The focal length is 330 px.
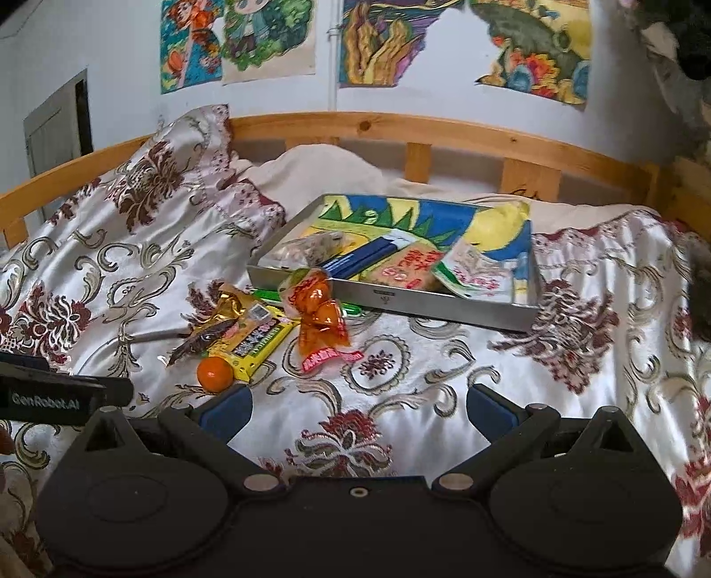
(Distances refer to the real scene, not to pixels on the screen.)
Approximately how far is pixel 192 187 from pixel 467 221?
0.476 metres

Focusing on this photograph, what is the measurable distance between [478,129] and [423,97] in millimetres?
142

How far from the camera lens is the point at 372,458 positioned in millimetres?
223

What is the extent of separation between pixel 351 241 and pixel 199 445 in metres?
0.440

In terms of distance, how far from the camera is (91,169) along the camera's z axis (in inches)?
17.04

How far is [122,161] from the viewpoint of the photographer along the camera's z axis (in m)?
0.498

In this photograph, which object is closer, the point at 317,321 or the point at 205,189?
the point at 317,321

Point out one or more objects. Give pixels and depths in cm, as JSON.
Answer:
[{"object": "orange", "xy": [216, 375], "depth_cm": 27.3}, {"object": "yellow packet", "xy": [257, 343], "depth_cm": 32.6}, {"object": "orange-red bag", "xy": [317, 311], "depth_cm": 34.3}, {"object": "tray", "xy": [445, 307], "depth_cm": 33.7}]

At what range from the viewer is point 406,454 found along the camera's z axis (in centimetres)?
22.0

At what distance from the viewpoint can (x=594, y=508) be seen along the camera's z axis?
0.130ft

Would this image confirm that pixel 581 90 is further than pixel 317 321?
Yes

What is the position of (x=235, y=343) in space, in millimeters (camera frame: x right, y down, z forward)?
(-125, 37, 319)

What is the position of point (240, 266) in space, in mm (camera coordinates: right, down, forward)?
(-168, -56, 448)

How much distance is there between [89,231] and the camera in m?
0.331

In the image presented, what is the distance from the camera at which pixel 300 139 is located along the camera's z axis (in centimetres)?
62.5

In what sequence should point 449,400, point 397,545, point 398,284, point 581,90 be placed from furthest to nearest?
point 581,90
point 398,284
point 449,400
point 397,545

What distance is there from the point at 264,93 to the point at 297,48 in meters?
0.135

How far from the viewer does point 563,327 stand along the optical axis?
31.2 cm
